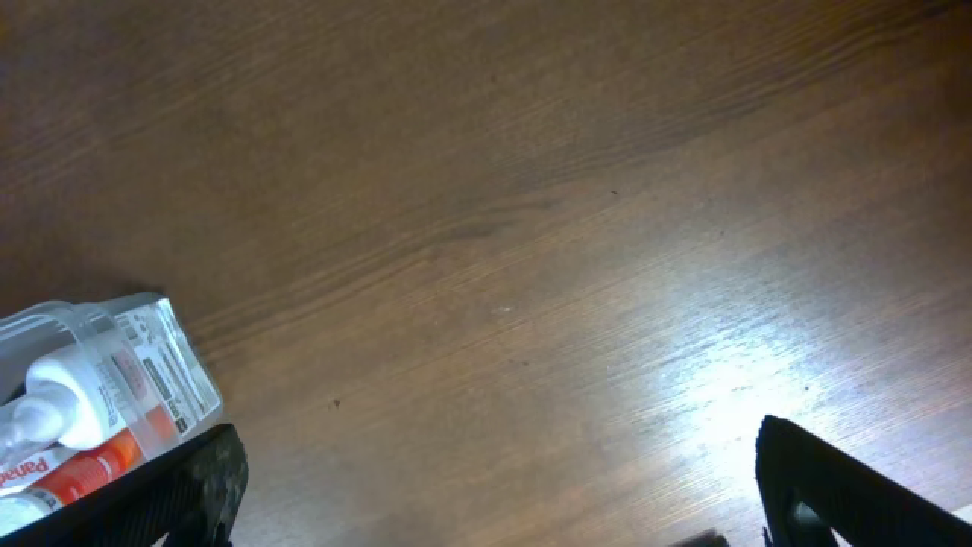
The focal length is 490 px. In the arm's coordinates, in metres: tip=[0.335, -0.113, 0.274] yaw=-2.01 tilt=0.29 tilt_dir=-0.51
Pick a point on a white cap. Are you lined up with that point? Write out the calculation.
White cap: pixel (41, 411)
Spot straight below the gripper: (476, 264)
Error right in the image ~ -0.242 m
Error up in the image ~ -0.067 m
Image right, in the arm's axes = (cos(yaw), sin(yaw)) = (cos(-2.01), sin(-2.01)) = (-0.425, -0.905)
Image up, in the arm's axes = (-sin(yaw), cos(yaw)) = (0.905, -0.425)
Move = error right * image right + error up * image up = -0.242 * (-0.425, -0.905) + (-0.067) * (0.905, -0.425) = (0.042, 0.247) m
New position = tip + move = (0.335, -0.113) + (0.042, 0.247) = (0.377, 0.134) m
Length of the move = sqrt(0.042**2 + 0.247**2) = 0.251 m
Lined up (within 0.02 m)? 0.251 >= 0.02, so no
